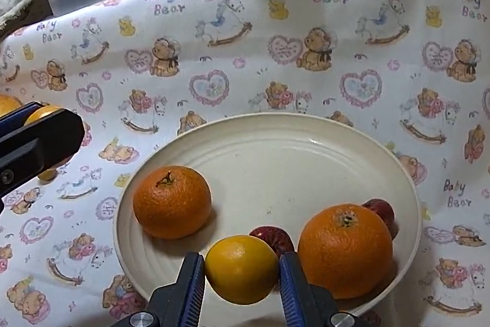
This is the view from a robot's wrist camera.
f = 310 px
Question: Tell me if the tangerine at x=172, y=201 would slide into a 12 centimeters opening without touching the sides.
Answer: Yes.

Question: What distance separates the tangerine at x=172, y=201 from the camera? (in centimeters) Digits only.
Answer: 17.9

